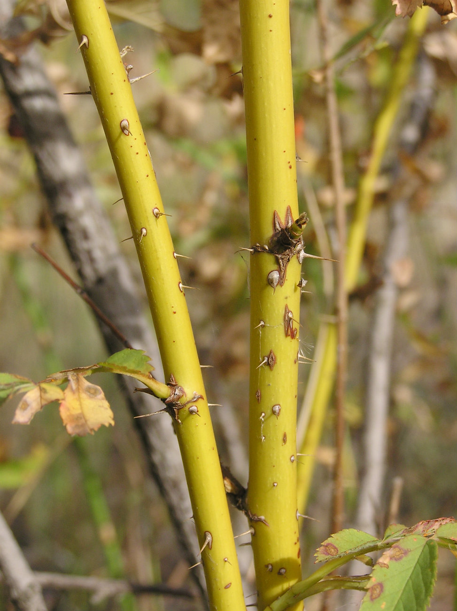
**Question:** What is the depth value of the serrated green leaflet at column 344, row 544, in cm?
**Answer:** 10.4 cm

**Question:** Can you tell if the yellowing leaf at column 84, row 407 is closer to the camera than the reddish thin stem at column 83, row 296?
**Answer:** yes

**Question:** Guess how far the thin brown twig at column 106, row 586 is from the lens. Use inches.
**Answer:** 7.9 in

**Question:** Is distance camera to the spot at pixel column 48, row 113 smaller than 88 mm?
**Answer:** no

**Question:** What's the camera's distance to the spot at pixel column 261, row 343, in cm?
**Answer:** 11.0 cm

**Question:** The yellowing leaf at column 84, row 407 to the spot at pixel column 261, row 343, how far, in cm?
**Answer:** 3.1 cm

